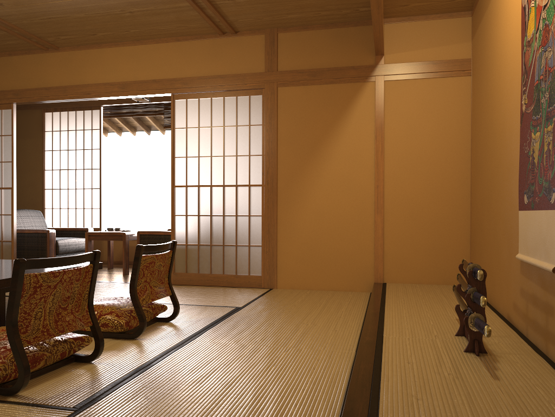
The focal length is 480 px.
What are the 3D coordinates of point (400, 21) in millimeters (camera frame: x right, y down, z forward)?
(1115, -1771, 4346)

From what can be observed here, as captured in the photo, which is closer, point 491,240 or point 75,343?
point 75,343

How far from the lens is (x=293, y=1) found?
159 inches

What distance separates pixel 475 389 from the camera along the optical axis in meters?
1.74

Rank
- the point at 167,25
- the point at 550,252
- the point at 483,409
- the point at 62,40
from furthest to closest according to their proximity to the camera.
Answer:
the point at 62,40 > the point at 167,25 > the point at 550,252 > the point at 483,409

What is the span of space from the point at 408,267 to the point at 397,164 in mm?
936

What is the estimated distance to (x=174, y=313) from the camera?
3179 mm

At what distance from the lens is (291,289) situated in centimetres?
458

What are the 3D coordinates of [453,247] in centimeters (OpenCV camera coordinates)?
(156, 26, 427)

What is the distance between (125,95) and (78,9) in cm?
98

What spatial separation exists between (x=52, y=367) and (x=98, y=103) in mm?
5504

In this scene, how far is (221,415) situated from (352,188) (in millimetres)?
3046

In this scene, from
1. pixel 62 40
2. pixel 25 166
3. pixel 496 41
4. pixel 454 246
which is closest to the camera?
pixel 496 41

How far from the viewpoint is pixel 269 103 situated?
15.2 feet

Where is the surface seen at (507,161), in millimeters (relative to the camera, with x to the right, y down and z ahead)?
(1392, -342, 2908)

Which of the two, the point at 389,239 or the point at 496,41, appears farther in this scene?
the point at 389,239

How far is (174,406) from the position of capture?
5.92 ft

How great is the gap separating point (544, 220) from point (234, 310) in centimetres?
221

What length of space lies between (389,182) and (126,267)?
3.19 metres

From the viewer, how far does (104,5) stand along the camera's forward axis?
412cm

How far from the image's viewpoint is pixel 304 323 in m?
3.17

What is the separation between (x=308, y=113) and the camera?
4556 millimetres

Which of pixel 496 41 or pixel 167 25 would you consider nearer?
pixel 496 41
